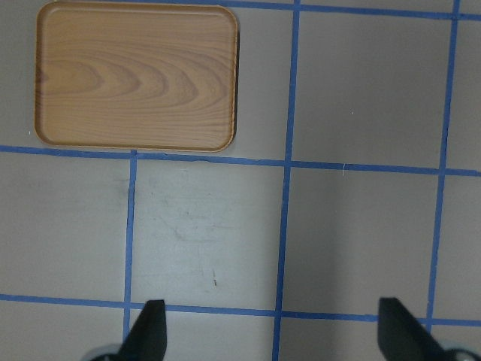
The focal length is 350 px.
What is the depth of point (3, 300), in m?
0.55
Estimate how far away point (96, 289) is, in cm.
55.1
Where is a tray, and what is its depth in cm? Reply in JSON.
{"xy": [135, 75], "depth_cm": 53.5}
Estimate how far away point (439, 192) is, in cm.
54.2
